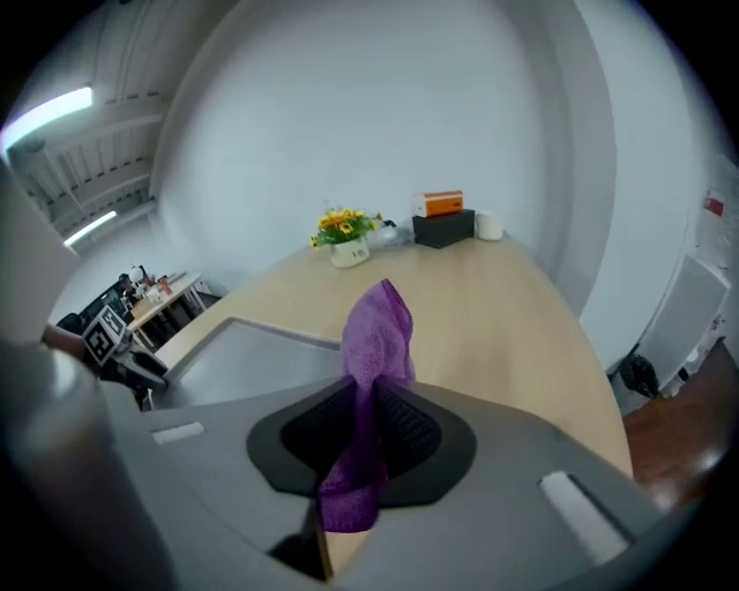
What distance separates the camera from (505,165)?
47.3 centimetres

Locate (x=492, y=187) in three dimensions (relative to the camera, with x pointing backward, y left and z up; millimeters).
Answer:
(-539, -490, 411)

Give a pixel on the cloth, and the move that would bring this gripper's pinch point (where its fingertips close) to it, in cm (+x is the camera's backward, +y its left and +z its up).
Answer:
(378, 334), offset (-0.6, -1.4, 2.5)

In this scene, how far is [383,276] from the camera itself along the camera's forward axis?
0.440 meters

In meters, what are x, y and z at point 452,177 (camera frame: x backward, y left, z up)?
(-0.584, -0.336, 0.459)

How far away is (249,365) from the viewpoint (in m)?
0.243

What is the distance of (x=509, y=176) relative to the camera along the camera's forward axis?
1.593 feet

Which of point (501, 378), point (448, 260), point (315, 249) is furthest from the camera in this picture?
point (315, 249)

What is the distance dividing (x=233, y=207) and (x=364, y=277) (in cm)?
147.0

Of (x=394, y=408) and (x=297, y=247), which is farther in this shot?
(x=297, y=247)

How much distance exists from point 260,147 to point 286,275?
3.035 feet

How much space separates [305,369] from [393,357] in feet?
0.531

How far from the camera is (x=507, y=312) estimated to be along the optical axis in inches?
9.53

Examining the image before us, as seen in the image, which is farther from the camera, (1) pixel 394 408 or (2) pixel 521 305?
(2) pixel 521 305

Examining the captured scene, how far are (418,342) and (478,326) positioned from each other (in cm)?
9.7

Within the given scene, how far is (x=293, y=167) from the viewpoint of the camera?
80.5 centimetres

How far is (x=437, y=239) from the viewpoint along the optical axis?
1.689 ft

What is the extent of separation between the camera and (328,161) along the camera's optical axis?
726 millimetres
